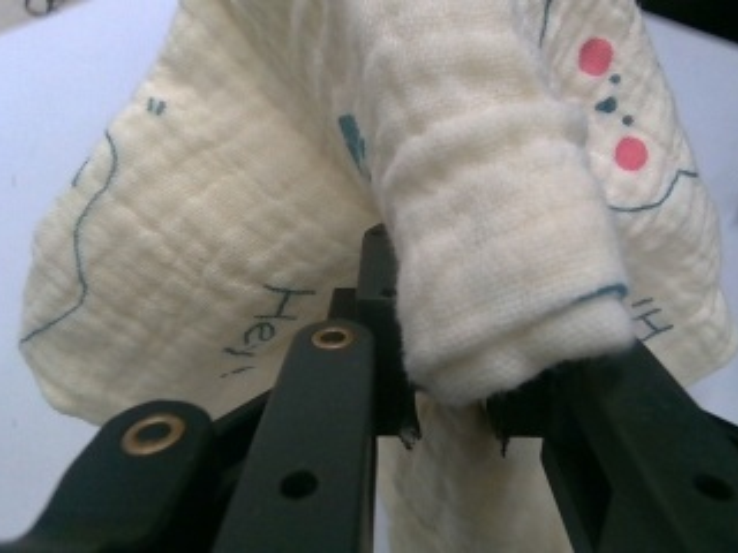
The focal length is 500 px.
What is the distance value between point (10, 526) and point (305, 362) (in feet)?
0.494

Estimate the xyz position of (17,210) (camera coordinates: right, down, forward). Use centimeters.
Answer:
(-16.0, -3.0, 23.9)

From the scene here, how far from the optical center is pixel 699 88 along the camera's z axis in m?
0.283

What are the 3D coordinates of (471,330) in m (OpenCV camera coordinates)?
(0.013, 0.007, 0.064)

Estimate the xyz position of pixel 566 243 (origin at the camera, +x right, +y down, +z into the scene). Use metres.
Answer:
(0.026, -0.004, 0.063)

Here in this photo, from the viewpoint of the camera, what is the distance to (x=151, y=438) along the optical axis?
0.195 ft

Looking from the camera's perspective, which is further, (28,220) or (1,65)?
(1,65)

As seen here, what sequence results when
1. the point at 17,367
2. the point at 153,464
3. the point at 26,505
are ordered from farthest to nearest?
the point at 17,367, the point at 26,505, the point at 153,464

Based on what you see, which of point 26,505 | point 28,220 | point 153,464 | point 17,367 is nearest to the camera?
point 153,464

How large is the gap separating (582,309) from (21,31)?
0.392 meters

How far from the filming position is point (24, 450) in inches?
6.87

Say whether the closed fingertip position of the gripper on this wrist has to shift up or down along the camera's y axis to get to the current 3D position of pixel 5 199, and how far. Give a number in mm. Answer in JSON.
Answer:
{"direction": "up", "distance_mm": 31}

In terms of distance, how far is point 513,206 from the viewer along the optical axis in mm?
66

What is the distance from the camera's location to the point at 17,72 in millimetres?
302

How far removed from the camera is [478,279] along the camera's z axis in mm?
65

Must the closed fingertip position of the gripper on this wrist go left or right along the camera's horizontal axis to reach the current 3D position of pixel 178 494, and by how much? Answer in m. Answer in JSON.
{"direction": "left", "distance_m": 0.032}

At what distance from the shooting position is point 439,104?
0.070 m

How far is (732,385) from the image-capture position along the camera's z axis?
17.8cm

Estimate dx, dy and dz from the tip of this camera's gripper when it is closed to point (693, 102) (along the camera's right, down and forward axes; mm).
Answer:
(175, -97, 168)

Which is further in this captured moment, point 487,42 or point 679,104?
point 679,104

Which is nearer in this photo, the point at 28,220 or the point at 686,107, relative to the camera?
the point at 28,220

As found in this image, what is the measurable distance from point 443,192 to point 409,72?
0.018m

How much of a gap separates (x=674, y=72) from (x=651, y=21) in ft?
0.193

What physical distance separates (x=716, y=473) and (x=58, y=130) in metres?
0.313

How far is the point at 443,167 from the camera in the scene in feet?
0.227

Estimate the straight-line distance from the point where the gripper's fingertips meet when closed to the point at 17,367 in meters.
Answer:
0.169
